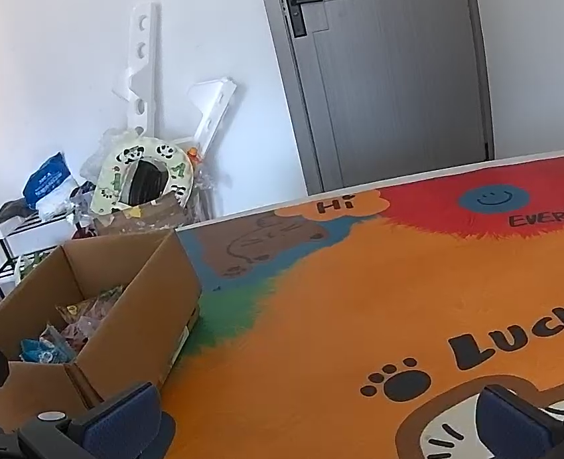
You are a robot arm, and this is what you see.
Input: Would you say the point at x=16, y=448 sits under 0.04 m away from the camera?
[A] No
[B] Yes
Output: A
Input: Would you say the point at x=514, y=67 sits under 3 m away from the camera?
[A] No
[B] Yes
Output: B
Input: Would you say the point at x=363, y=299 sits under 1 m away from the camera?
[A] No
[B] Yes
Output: B
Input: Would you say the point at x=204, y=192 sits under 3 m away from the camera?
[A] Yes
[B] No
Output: A
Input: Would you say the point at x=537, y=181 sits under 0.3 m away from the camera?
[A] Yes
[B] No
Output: B
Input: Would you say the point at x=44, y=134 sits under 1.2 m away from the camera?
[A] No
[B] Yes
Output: A
